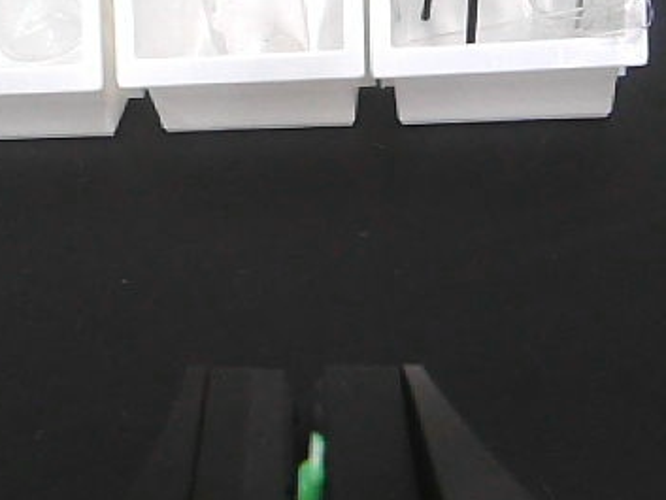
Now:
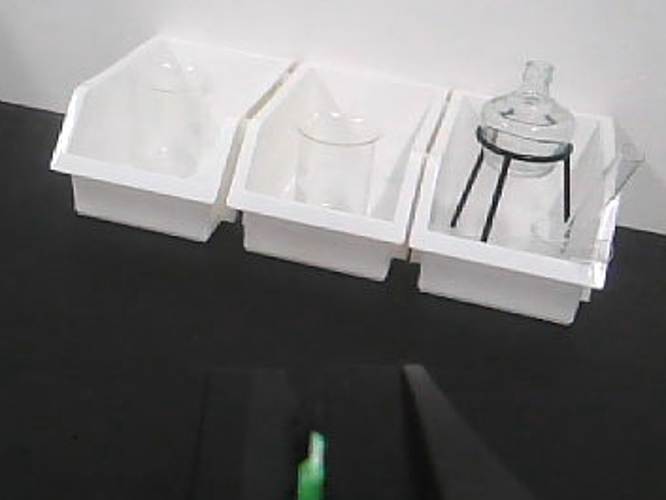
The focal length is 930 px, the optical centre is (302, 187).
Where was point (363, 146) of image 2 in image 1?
out of view
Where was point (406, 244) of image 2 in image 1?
[370, 74]
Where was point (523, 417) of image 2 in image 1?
[580, 275]
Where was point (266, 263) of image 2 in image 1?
[197, 140]
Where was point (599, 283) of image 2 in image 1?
[639, 58]
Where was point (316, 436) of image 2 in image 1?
on the gripper
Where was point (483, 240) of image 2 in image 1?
[471, 39]
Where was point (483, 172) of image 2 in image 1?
out of view
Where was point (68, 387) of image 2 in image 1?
out of view
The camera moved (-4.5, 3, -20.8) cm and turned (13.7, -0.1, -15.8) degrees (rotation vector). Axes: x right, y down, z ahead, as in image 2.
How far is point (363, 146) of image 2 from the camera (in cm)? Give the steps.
Match in image 1: out of view, so can't triangulate
Depth by eye ≈ 80.9 cm
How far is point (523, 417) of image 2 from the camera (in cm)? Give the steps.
Match in image 1: (580, 275)
Lens distortion: small
Corrected for the turn = (580, 275) rotated by (-13.7, 0.1, 15.8) degrees = (531, 586)
Disparity in y = 586 - 417 = 169 px
Pixels from centre = 586 - 187 = 399 px
Depth = (focal length · move down - pixels from centre · move ahead) / disparity = (930 · 3 - 399 · (-20.8)) / 169 = (2790 - (-8299.2)) / 169 = 11089.2 / 169 = 65.6 cm
